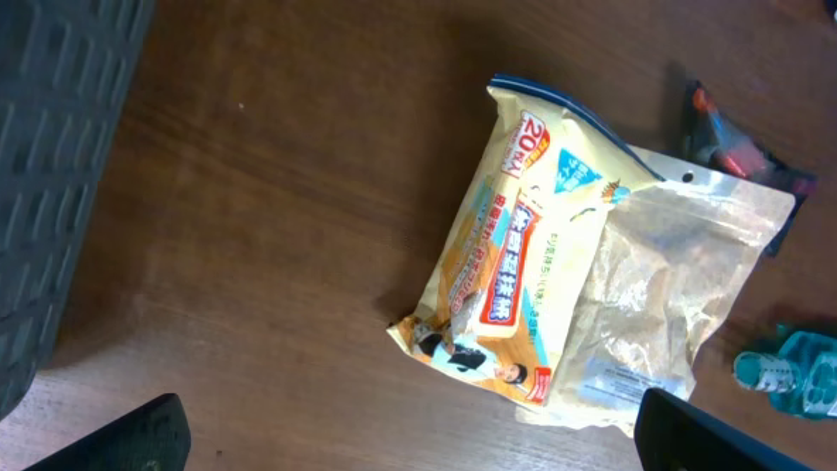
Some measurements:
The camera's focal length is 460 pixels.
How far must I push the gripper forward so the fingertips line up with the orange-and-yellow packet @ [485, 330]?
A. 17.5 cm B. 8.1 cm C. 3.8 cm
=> A
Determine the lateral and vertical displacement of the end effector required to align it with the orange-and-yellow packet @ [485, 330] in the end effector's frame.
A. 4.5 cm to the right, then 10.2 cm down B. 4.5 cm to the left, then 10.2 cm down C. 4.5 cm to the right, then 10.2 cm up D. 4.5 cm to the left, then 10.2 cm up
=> A
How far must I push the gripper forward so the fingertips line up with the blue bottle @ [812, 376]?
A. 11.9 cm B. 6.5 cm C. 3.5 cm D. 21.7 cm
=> D
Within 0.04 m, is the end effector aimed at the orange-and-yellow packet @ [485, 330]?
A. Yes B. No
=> B
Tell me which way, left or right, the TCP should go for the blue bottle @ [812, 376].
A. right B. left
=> A
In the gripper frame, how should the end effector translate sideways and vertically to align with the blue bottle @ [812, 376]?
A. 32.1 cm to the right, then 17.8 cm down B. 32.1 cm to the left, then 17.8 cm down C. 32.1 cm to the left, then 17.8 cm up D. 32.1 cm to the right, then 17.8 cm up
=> A
